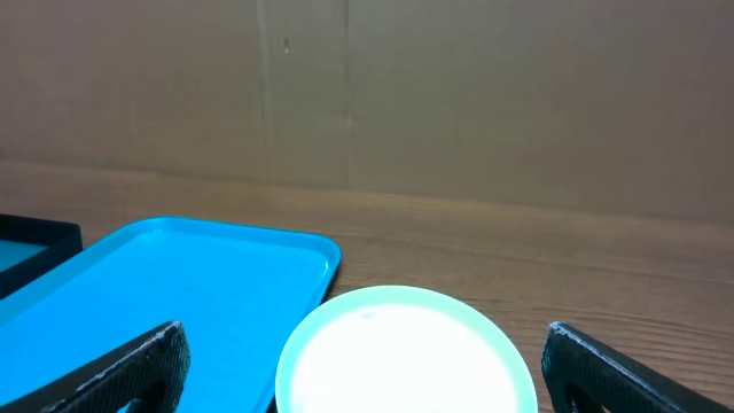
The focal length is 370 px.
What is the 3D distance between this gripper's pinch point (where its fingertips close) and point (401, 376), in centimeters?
22.2

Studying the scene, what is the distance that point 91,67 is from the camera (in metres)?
0.665

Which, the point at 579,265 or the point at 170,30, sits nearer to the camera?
the point at 579,265

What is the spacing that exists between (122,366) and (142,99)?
731 mm

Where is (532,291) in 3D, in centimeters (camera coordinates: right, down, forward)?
(18.2, 9.4, 39.9)

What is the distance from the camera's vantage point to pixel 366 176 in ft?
2.087

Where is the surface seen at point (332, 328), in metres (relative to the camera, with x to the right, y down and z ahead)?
(-0.027, 0.107, 0.322)

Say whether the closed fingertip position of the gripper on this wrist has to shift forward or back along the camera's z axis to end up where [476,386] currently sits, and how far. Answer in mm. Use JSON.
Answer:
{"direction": "forward", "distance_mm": 188}

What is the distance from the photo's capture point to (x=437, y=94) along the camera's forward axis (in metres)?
0.559

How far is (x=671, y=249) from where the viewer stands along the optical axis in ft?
1.568

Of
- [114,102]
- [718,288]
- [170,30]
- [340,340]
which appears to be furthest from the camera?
[114,102]

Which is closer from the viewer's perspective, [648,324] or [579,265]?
[648,324]

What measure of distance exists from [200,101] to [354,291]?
0.487 m

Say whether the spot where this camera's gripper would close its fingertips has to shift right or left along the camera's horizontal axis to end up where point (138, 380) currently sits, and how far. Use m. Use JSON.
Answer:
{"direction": "left", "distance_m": 0.046}

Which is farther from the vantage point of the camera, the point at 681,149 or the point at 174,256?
the point at 681,149

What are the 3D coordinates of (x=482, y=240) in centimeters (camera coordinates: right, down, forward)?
(15.8, 4.7, 49.7)

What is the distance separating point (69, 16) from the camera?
0.636 meters

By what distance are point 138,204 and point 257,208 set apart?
0.194 m

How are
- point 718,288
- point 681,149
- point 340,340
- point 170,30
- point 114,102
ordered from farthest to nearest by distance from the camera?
1. point 114,102
2. point 170,30
3. point 681,149
4. point 718,288
5. point 340,340

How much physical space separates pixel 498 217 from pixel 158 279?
45.8cm

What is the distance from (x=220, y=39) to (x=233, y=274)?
0.394 metres

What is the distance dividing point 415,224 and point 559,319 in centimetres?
22.7

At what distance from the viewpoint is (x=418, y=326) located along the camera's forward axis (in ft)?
1.095

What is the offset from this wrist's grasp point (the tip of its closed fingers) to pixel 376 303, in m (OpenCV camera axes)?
(0.012, 0.056, 0.249)

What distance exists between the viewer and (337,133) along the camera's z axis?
0.616 metres

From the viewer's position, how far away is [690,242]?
493mm

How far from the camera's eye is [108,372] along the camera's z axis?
67 millimetres
